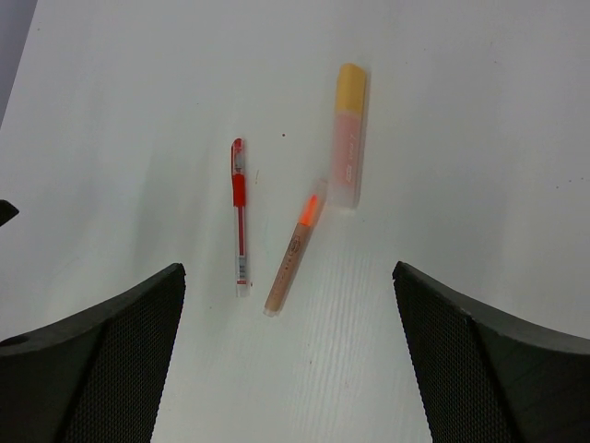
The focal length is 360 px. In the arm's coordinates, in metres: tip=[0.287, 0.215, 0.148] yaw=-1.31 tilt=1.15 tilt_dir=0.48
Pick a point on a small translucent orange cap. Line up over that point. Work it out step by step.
Small translucent orange cap: at (312, 209)
Where the gripper would land: (373, 287)
Offset right in the image ≈ -0.046 m
Offset up in the image ≈ 0.065 m
Image right, in the arm's axes = (cos(yaw), sin(yaw)) = (cos(-1.31), sin(-1.31)) = (0.258, -0.966)
Image up, in the arm's axes = (-sin(yaw), cos(yaw)) = (0.966, 0.258)
Move = offset right · image right + offset up · image up = -0.046 · (0.258, -0.966) + 0.065 · (0.966, 0.258) = (0.051, 0.061) m
New position = tip + move = (0.287, 0.215) + (0.051, 0.061) = (0.338, 0.276) m
Distance to move = √(0.051² + 0.061²) = 0.080 m
Lined up before the move (within 0.02 m)? 0.080 ≥ 0.02, so no
